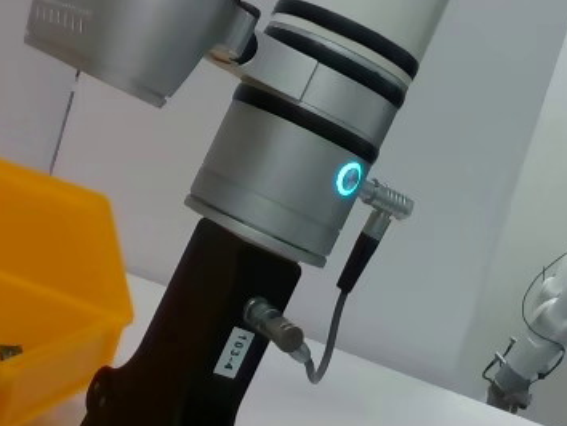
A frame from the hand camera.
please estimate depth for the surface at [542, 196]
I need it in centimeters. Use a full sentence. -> The range from the camera to the surface at [542, 196] is 259.1 cm.
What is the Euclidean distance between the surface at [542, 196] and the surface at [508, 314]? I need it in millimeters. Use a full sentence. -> The estimated distance from the surface at [508, 314] to the surface at [542, 196] is 337 mm.
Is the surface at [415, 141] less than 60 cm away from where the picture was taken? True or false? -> False.
